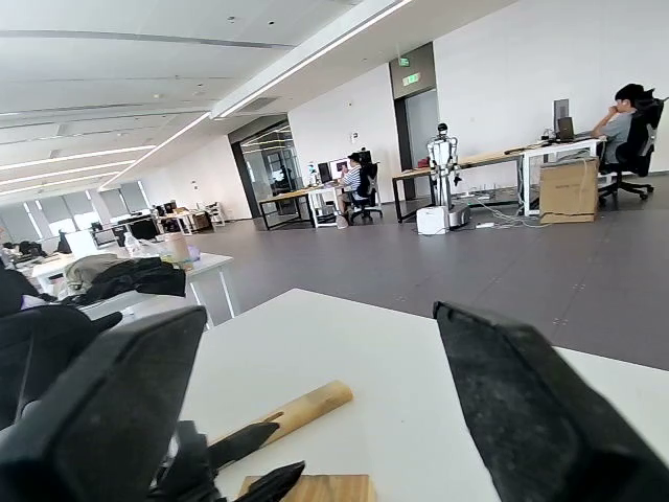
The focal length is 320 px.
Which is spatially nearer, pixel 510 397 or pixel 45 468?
pixel 45 468

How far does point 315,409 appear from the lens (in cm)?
38.6

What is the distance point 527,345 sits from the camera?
0.211 feet

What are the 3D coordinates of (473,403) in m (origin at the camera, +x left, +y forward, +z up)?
(-0.036, 0.079, -0.031)

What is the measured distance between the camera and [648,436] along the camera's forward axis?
26.8 cm

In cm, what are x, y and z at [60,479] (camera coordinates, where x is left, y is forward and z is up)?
(4.0, 4.6, -3.0)

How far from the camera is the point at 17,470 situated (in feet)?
0.14

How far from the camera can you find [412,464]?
0.30 metres

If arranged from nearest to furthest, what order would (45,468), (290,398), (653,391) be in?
(45,468)
(653,391)
(290,398)

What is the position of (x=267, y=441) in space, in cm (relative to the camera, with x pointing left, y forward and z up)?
(7.2, 37.0, -19.0)

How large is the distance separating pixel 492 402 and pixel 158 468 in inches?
3.00

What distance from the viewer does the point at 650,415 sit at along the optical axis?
11.18 inches

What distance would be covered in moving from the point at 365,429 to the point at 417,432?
2.23 inches

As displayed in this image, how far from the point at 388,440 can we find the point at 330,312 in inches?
12.25

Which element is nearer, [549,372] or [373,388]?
[549,372]

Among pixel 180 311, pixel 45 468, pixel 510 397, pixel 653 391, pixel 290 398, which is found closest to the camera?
pixel 45 468

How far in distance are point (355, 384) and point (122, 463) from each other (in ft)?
1.27

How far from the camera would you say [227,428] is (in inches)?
16.15

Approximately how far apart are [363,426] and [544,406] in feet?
1.10

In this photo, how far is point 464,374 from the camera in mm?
82

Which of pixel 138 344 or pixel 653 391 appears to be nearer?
pixel 138 344

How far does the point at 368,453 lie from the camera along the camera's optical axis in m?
0.33

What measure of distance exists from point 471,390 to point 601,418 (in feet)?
0.10
